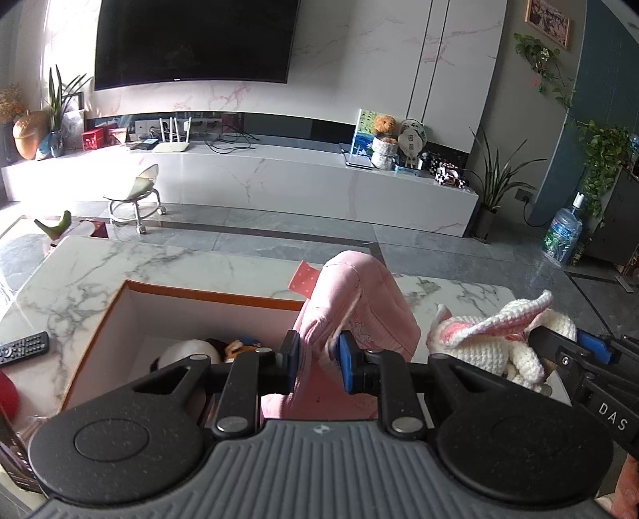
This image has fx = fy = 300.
Checking the surface at (147, 129) against the orange-rimmed white box seen at (208, 295), the one with less depth is the orange-rimmed white box seen at (208, 295).
In camera coordinates, the surface at (346, 407) has a depth of 16.0 cm.
When the surface at (163, 406) and the surface at (477, 178) are compared by distance to the camera, the closer is the surface at (163, 406).
The depth of the surface at (117, 105) is 135.4 cm.
As far as I can tell, the surface at (176, 302) is 35.8 cm from the camera.
